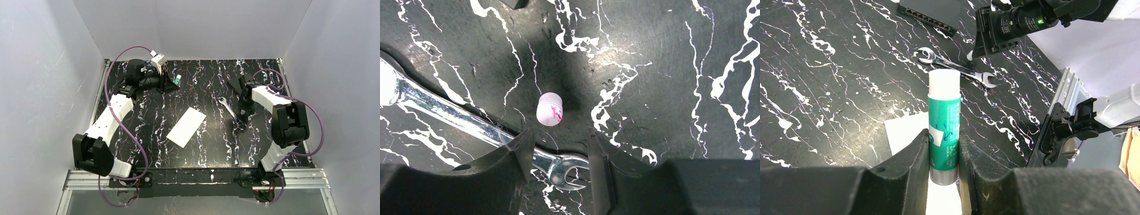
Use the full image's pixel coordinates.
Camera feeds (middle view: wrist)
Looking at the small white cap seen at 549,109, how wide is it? 20 mm
